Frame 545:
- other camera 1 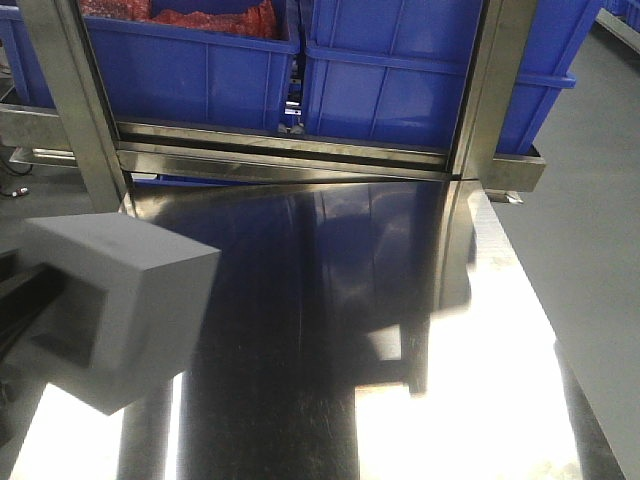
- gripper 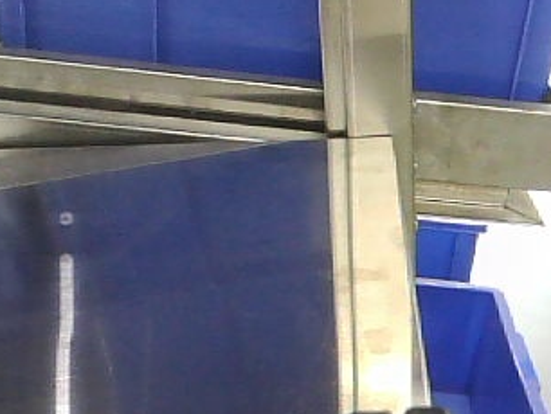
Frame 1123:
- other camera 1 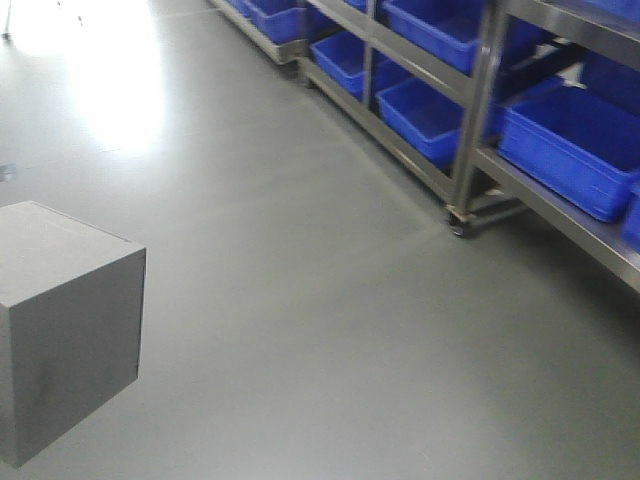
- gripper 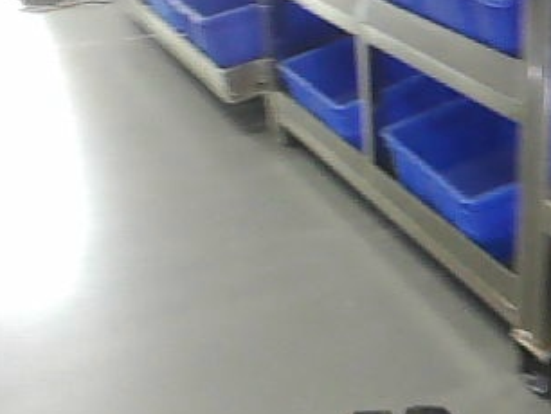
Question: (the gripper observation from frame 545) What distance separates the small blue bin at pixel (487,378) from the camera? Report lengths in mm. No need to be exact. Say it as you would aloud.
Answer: One thousand one hundred eighty-eight millimetres

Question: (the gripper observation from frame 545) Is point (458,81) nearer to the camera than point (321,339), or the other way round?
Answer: Point (321,339)

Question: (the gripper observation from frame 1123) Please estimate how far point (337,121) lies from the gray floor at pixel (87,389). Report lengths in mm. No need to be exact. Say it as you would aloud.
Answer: Nine hundred forty-two millimetres

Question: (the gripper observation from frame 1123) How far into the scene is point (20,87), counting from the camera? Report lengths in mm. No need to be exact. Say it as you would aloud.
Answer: Three thousand five hundred fifty-three millimetres

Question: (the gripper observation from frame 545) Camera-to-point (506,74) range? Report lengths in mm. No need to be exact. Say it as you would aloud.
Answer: Seven hundred twenty-seven millimetres

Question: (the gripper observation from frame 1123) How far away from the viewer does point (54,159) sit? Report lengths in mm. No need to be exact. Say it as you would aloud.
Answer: Two thousand eight hundred fifty-three millimetres

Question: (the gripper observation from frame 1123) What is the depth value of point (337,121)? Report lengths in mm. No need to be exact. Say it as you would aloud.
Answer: Two thousand two hundred eighty-three millimetres

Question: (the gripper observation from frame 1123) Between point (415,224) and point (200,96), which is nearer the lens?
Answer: Point (415,224)

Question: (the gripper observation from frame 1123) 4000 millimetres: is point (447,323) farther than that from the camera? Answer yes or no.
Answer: No

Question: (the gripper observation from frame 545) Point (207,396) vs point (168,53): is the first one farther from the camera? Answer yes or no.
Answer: No

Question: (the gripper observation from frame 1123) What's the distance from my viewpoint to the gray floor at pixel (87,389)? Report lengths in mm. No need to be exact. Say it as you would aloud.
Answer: One thousand seven hundred twenty-four millimetres

